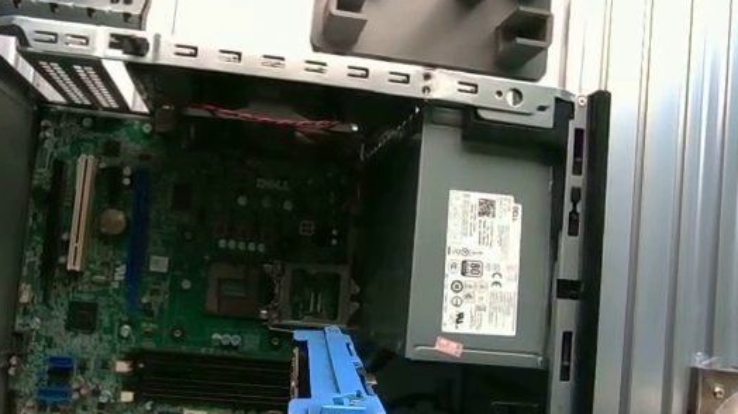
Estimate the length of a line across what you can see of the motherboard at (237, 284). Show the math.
Real span ≈ 24.7 cm
Edge pixels: (23, 263), (355, 296)
Span in pixels = √((355 − 23)² + (296 − 263)²) = 334 px
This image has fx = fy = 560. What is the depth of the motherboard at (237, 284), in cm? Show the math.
Distance from the camera = focal length × real span / span in pixels = 560 × 24.7 / 334 = 41.4 cm
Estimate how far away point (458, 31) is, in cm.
47.2
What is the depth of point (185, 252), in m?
0.42
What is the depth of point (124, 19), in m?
0.31
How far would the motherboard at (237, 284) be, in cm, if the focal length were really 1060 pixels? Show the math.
Distance from the camera = focal length × real span / span in pixels = 1060 × 24.7 / 334 = 78.4 cm
